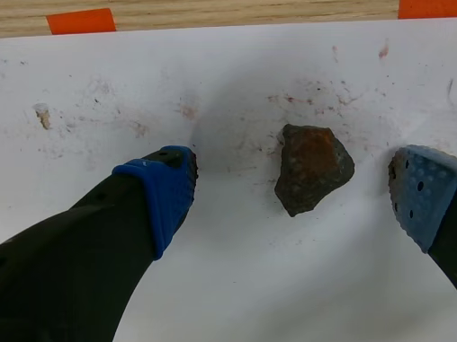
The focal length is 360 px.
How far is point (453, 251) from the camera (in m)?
0.095
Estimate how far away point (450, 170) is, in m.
0.094
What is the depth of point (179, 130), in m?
0.117
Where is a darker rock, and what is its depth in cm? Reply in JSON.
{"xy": [318, 165], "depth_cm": 10.8}
